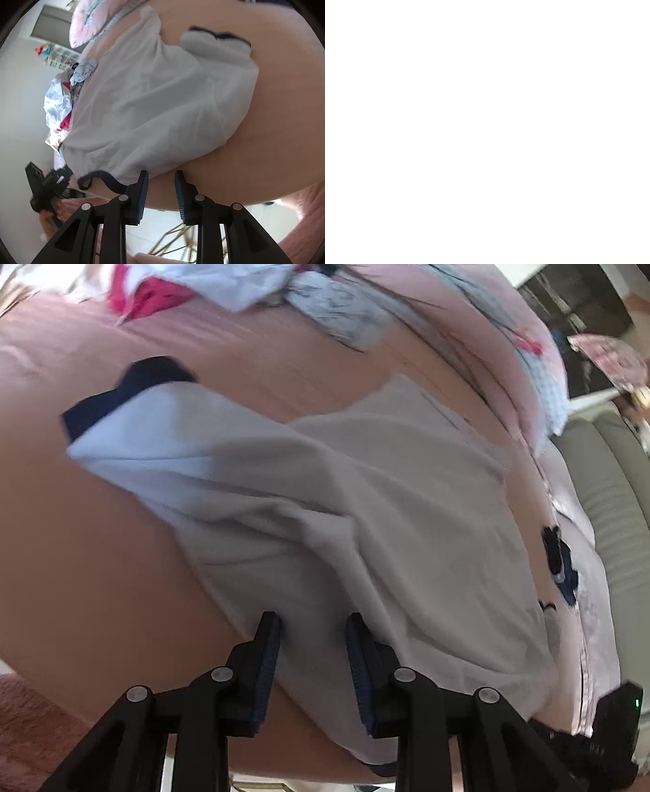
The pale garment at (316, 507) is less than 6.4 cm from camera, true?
no
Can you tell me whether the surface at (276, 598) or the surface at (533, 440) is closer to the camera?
the surface at (276, 598)
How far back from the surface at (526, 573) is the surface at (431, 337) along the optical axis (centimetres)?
30.6 cm
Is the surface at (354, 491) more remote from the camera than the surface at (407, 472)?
no
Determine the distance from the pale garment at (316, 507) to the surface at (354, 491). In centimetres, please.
2.5 cm
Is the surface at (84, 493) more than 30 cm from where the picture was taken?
no
